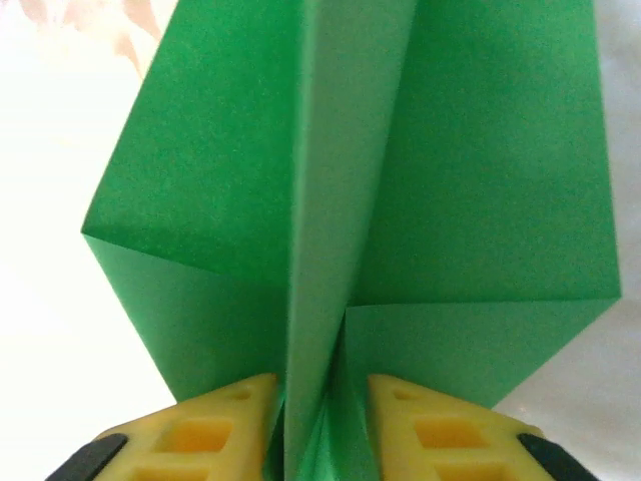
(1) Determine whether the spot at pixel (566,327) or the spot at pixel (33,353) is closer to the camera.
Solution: spot at pixel (566,327)
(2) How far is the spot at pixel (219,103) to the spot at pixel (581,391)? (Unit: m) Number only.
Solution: 0.101
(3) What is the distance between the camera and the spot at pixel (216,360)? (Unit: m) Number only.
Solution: 0.085
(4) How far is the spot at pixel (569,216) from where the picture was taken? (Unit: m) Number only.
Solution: 0.076
